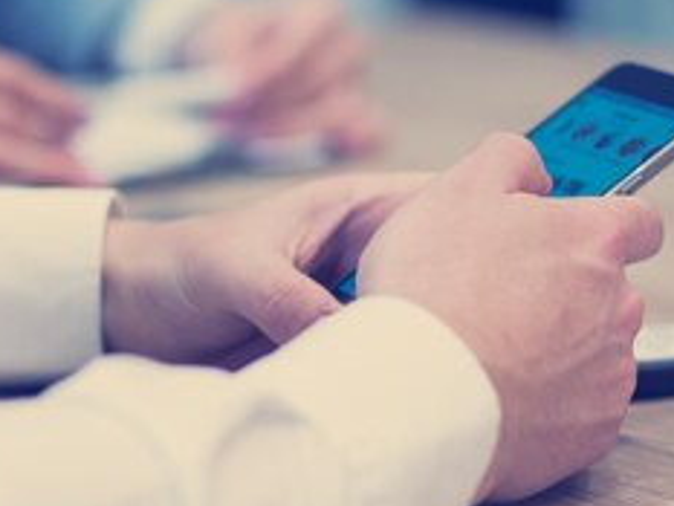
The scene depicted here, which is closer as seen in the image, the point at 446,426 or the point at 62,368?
the point at 446,426

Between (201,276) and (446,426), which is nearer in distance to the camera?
(446,426)

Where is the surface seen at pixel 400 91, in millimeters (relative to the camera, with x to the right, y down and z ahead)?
(39, -101, 1243)

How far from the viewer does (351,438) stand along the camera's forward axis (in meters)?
0.56

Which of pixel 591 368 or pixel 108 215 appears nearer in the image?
pixel 591 368

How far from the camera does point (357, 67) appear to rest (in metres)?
1.21

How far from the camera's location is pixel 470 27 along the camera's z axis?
1.44 meters

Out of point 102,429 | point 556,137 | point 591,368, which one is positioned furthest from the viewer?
point 556,137

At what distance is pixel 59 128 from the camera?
1.04 metres

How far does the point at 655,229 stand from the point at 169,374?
0.19 m

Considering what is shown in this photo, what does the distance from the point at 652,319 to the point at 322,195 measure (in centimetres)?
18

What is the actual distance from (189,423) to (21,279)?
226mm

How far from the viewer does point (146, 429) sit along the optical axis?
1.73ft

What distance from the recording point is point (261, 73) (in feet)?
3.65

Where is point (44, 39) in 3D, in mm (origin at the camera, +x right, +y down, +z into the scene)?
(-208, -153, 1406)

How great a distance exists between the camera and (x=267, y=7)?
1.27 m

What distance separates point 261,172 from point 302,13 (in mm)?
183

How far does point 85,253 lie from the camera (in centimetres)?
74

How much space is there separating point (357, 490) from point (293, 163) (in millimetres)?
536

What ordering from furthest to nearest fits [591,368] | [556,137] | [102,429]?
[556,137] → [591,368] → [102,429]

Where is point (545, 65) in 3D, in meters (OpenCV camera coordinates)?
(0.14, -0.12, 1.32)

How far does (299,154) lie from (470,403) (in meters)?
0.51

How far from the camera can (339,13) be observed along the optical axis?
4.04 ft
